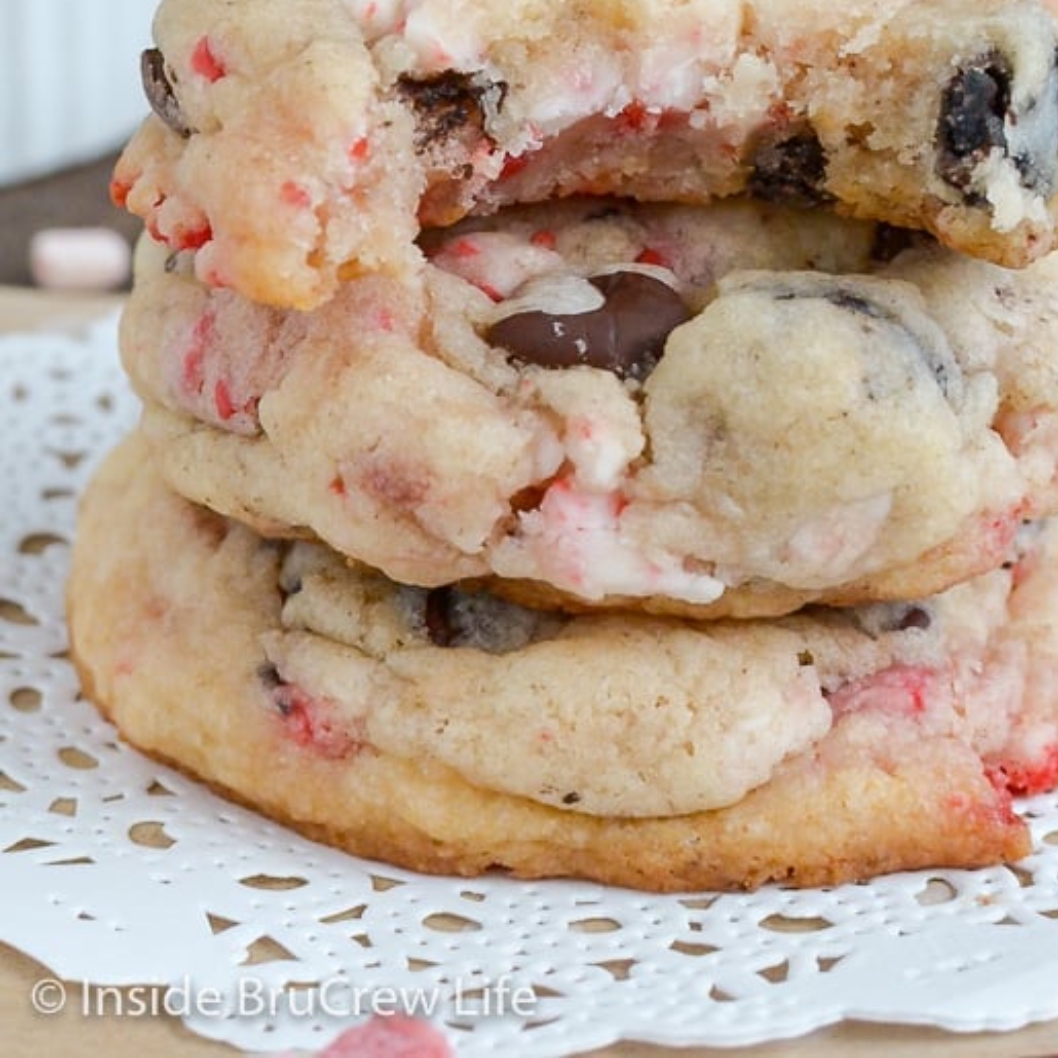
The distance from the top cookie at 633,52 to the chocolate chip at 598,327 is 1.9 cm.
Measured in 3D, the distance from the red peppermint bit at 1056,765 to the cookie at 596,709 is 3.6 cm.
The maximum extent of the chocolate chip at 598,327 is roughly 1.3 cm.
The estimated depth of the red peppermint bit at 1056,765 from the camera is 29.6 cm.
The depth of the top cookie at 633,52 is 28.3 cm.
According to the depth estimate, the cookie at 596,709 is 28.2 cm from the camera.
